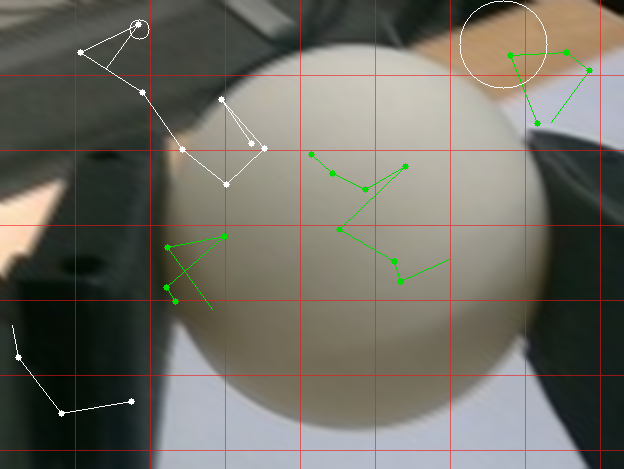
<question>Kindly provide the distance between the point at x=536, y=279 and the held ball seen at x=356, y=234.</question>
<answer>approximately 24 millimeters</answer>
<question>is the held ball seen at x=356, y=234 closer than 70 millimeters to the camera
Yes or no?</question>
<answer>no</answer>
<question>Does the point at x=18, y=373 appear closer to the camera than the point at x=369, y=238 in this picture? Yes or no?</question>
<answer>yes</answer>
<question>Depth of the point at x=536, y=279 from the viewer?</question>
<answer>approximately 106 millimeters</answer>
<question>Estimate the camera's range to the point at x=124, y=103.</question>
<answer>approximately 1740 millimeters</answer>
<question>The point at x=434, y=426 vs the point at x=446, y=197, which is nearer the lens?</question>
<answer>the point at x=446, y=197</answer>
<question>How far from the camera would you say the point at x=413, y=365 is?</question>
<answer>approximately 100 millimeters</answer>
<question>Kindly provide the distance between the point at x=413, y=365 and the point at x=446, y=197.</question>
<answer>approximately 19 millimeters</answer>
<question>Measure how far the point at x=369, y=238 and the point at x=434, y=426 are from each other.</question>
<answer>approximately 292 millimeters</answer>
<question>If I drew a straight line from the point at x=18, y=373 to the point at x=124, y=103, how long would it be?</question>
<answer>approximately 1722 millimeters</answer>
